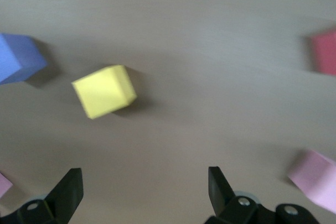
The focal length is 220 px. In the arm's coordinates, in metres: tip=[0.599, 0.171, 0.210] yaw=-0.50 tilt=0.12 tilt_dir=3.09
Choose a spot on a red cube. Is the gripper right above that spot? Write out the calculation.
Red cube: pixel (325, 52)
Going straight down, the gripper lands at: (166, 106)
Offset right in the picture ≈ 0.231 m
Offset up in the picture ≈ 0.088 m
Picture right, in the arm's axes = (cos(yaw), sin(yaw)) = (cos(-0.50), sin(-0.50)) = (0.878, -0.479)
Picture up, in the arm's axes = (-sin(yaw), cos(yaw)) = (0.479, 0.878)
Move = offset right × picture right + offset up × picture up = 0.231 × (0.878, -0.479) + 0.088 × (0.479, 0.878) = (0.245, -0.033) m
Goal = tip + move = (0.599, 0.171) + (0.245, -0.033) = (0.844, 0.138) m
Distance to move = √(0.245² + (-0.033)²) = 0.247 m
Lined up (within 0.02 m)? 0.247 ≥ 0.02, so no
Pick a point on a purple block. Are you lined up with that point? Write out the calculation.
Purple block: pixel (12, 57)
Going straight down, the gripper lands at: (166, 106)
Offset right in the picture ≈ -0.224 m
Offset up in the picture ≈ 0.087 m
Picture right, in the arm's axes = (cos(yaw), sin(yaw)) = (cos(-0.50), sin(-0.50)) = (0.878, -0.479)
Picture up, in the arm's axes = (-sin(yaw), cos(yaw)) = (0.479, 0.878)
Move = offset right × picture right + offset up × picture up = -0.224 × (0.878, -0.479) + 0.087 × (0.479, 0.878) = (-0.155, 0.184) m
Goal = tip + move = (0.599, 0.171) + (-0.155, 0.184) = (0.444, 0.355) m
Distance to move = √((-0.155)² + 0.184²) = 0.241 m
Lined up (within 0.02 m)? 0.241 ≥ 0.02, so no
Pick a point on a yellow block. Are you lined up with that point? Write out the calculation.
Yellow block: pixel (103, 90)
Going straight down, the gripper lands at: (166, 106)
Offset right in the picture ≈ -0.088 m
Offset up in the picture ≈ 0.036 m
Picture right, in the arm's axes = (cos(yaw), sin(yaw)) = (cos(-0.50), sin(-0.50)) = (0.878, -0.479)
Picture up, in the arm's axes = (-sin(yaw), cos(yaw)) = (0.479, 0.878)
Move = offset right × picture right + offset up × picture up = -0.088 × (0.878, -0.479) + 0.036 × (0.479, 0.878) = (-0.060, 0.074) m
Goal = tip + move = (0.599, 0.171) + (-0.060, 0.074) = (0.539, 0.245) m
Distance to move = √((-0.060)² + 0.074²) = 0.095 m
Lined up (within 0.02 m)? 0.095 ≥ 0.02, so no
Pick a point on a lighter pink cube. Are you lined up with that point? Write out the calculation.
Lighter pink cube: pixel (314, 176)
Going straight down, the gripper lands at: (166, 106)
Offset right in the picture ≈ 0.231 m
Offset up in the picture ≈ -0.101 m
Picture right, in the arm's axes = (cos(yaw), sin(yaw)) = (cos(-0.50), sin(-0.50)) = (0.878, -0.479)
Picture up, in the arm's axes = (-sin(yaw), cos(yaw)) = (0.479, 0.878)
Move = offset right × picture right + offset up × picture up = 0.231 × (0.878, -0.479) + (-0.101) × (0.479, 0.878) = (0.154, -0.199) m
Goal = tip + move = (0.599, 0.171) + (0.154, -0.199) = (0.753, -0.028) m
Distance to move = √(0.154² + (-0.199)²) = 0.252 m
Lined up (within 0.02 m)? 0.252 ≥ 0.02, so no
